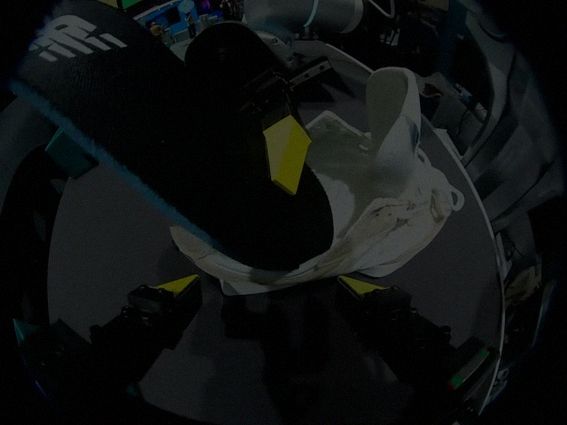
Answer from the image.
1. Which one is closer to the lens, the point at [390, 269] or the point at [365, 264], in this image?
the point at [365, 264]
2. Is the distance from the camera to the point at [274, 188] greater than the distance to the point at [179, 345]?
no
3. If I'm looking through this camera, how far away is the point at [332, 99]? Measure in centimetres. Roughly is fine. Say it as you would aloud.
thirty-one centimetres
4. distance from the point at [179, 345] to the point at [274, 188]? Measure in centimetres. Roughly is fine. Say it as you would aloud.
nineteen centimetres
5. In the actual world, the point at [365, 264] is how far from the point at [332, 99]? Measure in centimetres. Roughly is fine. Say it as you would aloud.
thirty-two centimetres
